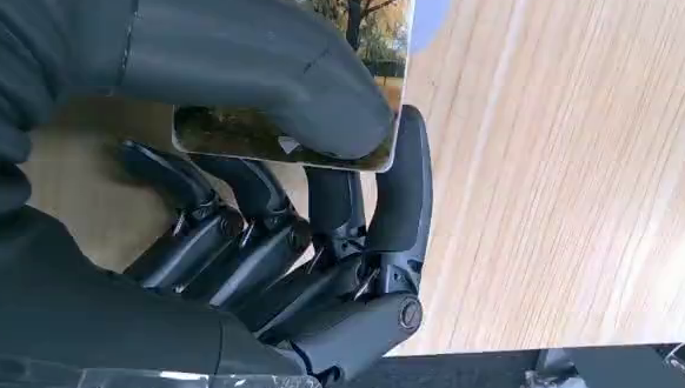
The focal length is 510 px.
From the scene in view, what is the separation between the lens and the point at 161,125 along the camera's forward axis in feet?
0.528

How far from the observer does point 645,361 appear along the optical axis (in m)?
1.249

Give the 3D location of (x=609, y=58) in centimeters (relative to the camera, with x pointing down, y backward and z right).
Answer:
(-5.4, -19.5, 10.6)

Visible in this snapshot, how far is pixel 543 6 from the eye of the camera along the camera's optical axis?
0.178 m

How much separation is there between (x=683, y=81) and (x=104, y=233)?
0.783 ft

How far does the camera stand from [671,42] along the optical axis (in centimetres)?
20.3

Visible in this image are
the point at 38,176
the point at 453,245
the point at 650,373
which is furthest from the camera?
the point at 650,373

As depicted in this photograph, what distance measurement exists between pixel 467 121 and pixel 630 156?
8.9cm

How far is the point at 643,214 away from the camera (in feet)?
0.764

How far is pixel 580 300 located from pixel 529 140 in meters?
0.095

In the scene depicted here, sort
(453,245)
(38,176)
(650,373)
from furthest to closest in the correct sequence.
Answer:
1. (650,373)
2. (453,245)
3. (38,176)

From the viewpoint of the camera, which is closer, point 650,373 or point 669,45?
point 669,45

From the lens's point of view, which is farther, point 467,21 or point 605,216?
point 605,216

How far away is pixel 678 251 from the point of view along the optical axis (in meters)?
0.252

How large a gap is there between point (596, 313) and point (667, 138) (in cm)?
9.2

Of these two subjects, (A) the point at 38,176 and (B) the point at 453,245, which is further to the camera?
(B) the point at 453,245

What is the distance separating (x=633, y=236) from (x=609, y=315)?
0.045 meters

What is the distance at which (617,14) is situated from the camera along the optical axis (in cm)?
18.9

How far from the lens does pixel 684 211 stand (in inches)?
9.53

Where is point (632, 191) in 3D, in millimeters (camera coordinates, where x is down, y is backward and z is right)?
(-1, -225, 134)

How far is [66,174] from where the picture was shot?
6.26 inches

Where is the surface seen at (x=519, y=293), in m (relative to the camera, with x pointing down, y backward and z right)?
(0.045, -0.224, 0.080)
